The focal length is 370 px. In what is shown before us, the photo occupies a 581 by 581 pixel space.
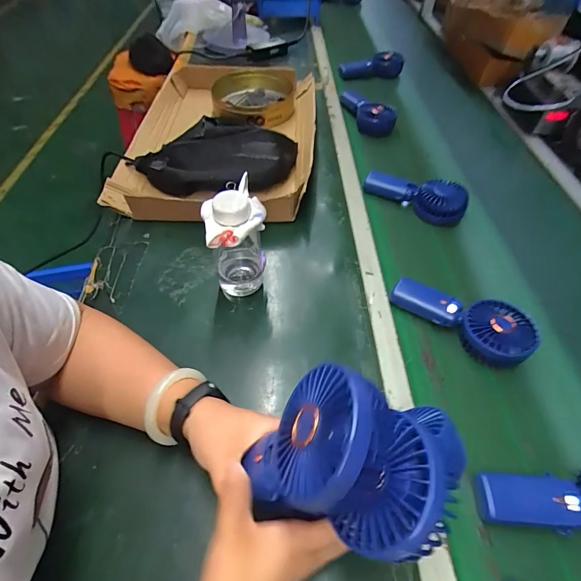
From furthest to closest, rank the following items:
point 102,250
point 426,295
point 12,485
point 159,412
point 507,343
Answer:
point 102,250 → point 426,295 → point 507,343 → point 159,412 → point 12,485

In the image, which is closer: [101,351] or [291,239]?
[101,351]

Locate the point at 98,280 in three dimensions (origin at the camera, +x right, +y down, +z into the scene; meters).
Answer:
(-0.276, -0.015, 0.525)

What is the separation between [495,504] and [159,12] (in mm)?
1743

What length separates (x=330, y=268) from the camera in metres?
0.547

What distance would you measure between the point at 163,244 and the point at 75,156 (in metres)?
1.478

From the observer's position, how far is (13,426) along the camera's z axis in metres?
0.244

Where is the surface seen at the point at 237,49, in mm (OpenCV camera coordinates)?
(-138, -631, 956)

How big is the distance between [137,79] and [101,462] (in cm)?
124.1

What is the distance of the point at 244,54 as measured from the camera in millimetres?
961

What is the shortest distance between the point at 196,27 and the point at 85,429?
1.064 m

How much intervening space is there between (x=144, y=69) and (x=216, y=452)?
136.4 centimetres

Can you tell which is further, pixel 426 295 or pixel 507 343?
pixel 426 295

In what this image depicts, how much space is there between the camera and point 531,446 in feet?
1.399

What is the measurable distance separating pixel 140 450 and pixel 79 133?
1.902 metres

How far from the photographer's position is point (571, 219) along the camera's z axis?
0.704 metres

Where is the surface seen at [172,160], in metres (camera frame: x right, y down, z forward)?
(-0.203, -0.225, 0.632)

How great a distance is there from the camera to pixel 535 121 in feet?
2.672

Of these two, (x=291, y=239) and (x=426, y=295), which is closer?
(x=426, y=295)

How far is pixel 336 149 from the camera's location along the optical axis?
74.2 centimetres

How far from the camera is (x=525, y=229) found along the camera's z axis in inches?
30.75

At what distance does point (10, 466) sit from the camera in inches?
9.18

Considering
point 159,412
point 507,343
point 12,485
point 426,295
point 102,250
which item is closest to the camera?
point 12,485
